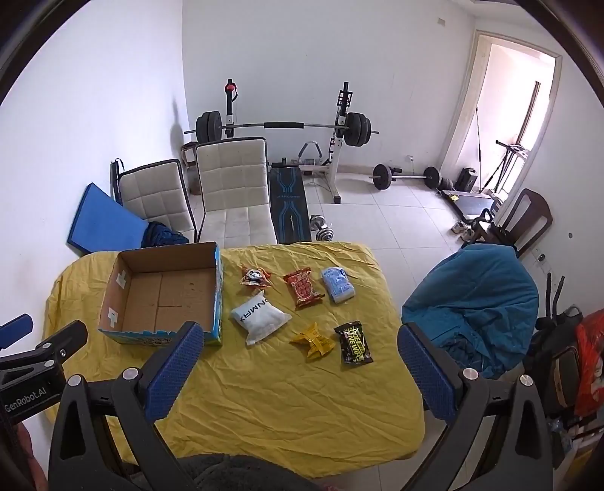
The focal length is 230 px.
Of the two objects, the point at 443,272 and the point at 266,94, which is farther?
the point at 266,94

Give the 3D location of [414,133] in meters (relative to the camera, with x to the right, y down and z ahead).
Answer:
(1.313, -1.408, 2.149)

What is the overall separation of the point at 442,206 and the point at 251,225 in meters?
2.266

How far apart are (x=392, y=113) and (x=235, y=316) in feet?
8.016

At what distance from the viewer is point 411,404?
0.445 meters

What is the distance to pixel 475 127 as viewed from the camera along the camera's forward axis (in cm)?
195.8

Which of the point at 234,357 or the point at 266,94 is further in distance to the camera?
the point at 266,94

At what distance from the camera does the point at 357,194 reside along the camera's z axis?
88.78 inches

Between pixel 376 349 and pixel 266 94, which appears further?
pixel 266 94

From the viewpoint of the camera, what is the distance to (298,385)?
1.573 ft

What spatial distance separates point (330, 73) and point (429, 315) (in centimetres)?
206.9

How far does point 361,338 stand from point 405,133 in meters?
2.483

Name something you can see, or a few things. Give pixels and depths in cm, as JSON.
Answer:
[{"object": "yellow packet", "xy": [314, 340], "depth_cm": 51.5}, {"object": "red snack pack", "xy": [302, 289], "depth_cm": 62.8}, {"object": "small panda packet", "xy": [256, 277], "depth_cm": 61.4}, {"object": "light blue pack", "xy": [337, 283], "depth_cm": 62.0}, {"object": "black packet", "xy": [353, 342], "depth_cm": 53.2}, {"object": "yellow-covered table", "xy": [287, 397], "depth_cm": 46.1}]

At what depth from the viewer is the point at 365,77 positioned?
64.76 inches

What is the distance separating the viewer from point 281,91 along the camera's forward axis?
1.720 metres

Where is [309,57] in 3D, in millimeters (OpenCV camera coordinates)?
(90, -1744, 1489)

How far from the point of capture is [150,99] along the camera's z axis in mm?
1068

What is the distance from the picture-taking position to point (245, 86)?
1.641 metres
